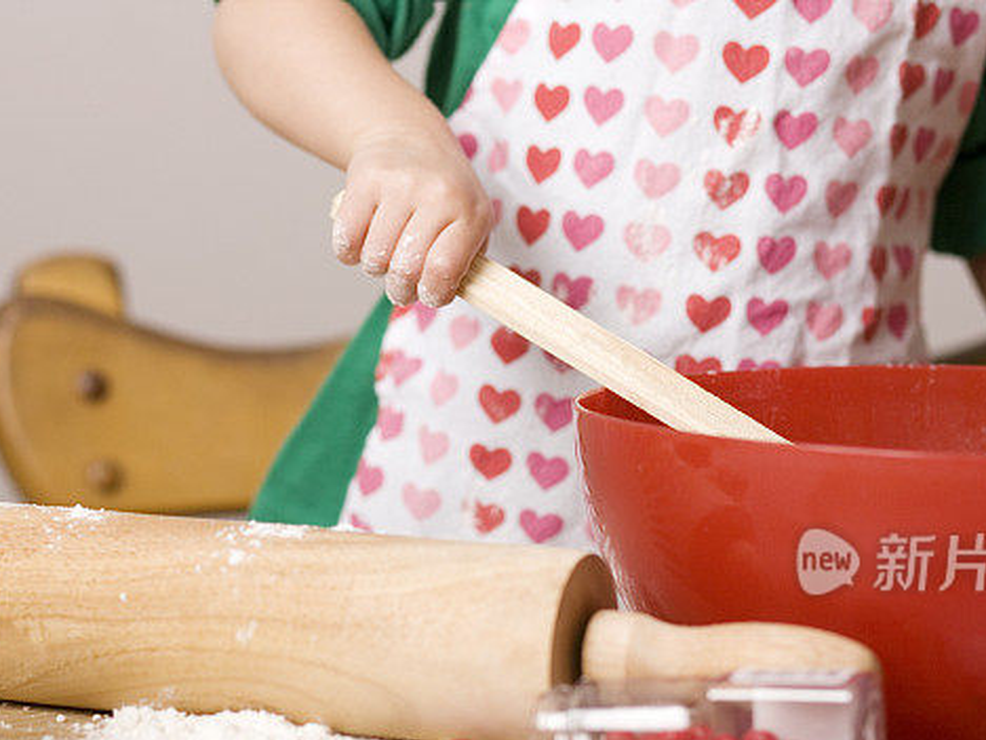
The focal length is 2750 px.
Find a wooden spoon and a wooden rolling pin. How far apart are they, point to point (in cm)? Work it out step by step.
Wooden spoon: at (603, 353), depth ≈ 92.7 cm
Wooden rolling pin: at (306, 625), depth ≈ 91.9 cm
Difference across the image ≈ 13.5 cm
Depth difference = 92.7 - 91.9 = 0.8 cm
Straight-line distance = sqrt(difference across the image^2 + depth difference^2) = sqrt(13.5^2 + 0.8^2) = 13.5 cm
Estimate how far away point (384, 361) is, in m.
1.243
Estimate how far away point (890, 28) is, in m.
1.169
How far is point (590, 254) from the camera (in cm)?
119.1
